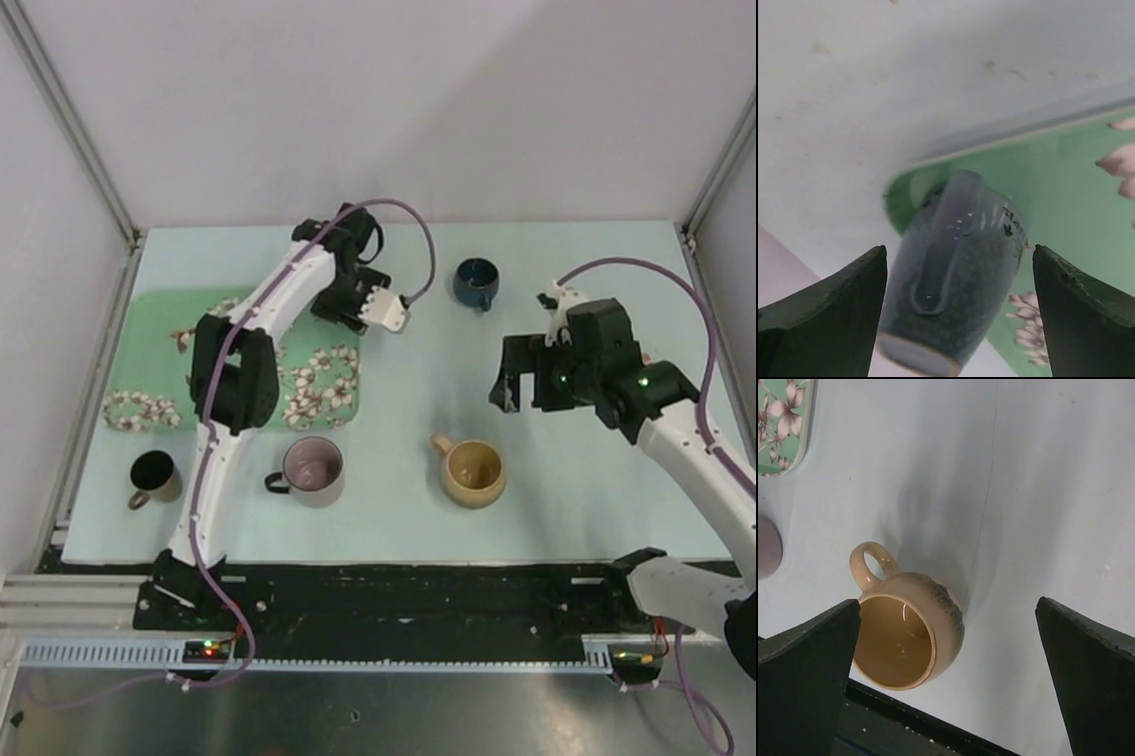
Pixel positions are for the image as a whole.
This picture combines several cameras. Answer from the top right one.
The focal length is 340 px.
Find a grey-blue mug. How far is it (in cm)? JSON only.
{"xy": [953, 285], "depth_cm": 14.9}
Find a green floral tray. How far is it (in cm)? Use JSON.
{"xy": [1118, 199], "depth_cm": 16.5}
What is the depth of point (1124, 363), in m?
0.064
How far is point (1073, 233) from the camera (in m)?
0.192
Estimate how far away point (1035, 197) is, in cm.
18.2
